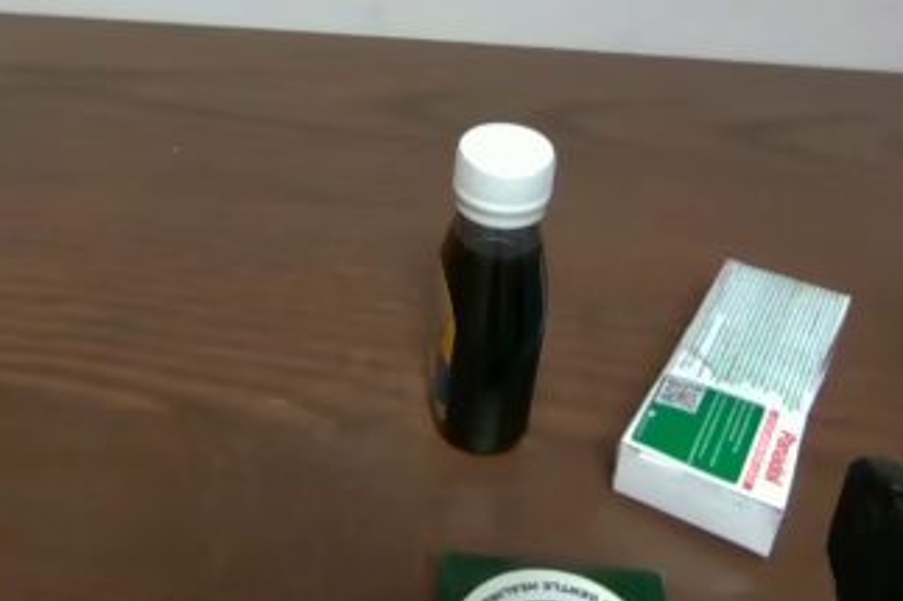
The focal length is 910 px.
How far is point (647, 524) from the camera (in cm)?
29.3
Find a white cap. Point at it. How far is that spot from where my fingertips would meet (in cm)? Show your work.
Where the fingertips would meet: pixel (372, 510), depth ≈ 9.5 cm
White cap: pixel (501, 155), depth ≈ 26.7 cm
Ahead = object depth - fingertip depth = 26.7 - 9.5 = 17.2 cm
Right of the fingertips ≈ 3.6 cm
Down from the fingertips ≈ -4.4 cm
Distance = √(ahead² + right² + down²) = √(17.2² + 3.6² + (-4.4)²) = 18.1 cm
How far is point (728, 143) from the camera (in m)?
0.509
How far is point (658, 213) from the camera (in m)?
0.447
